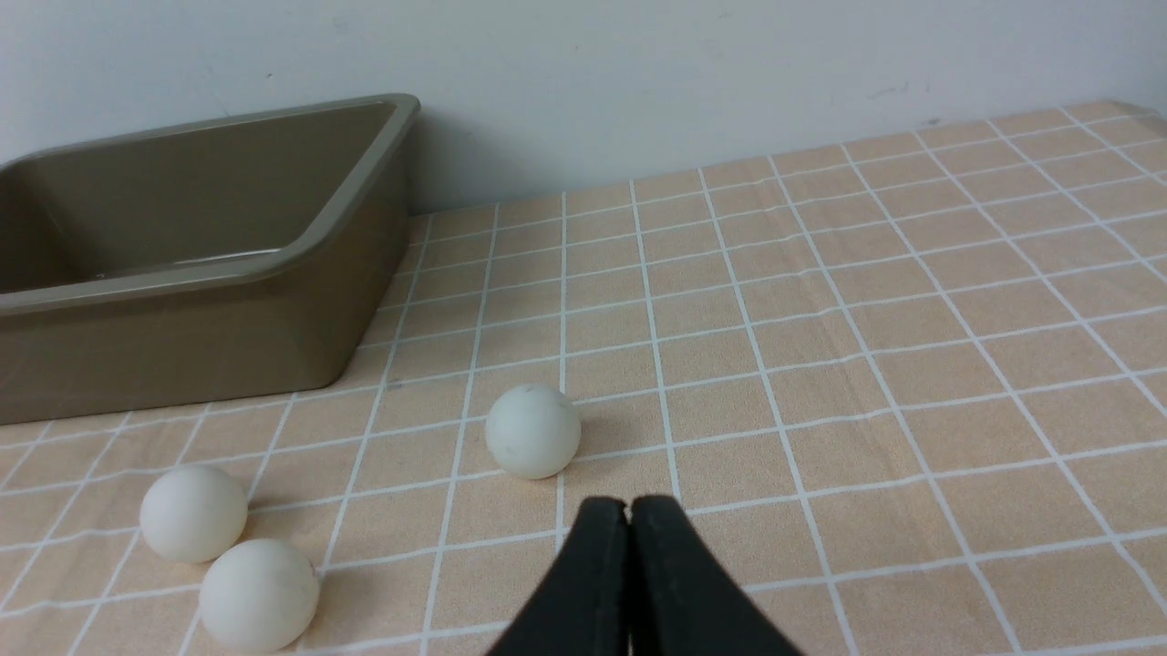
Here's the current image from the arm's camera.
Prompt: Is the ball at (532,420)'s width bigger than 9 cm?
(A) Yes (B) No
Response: B

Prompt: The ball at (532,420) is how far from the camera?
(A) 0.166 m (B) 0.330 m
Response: B

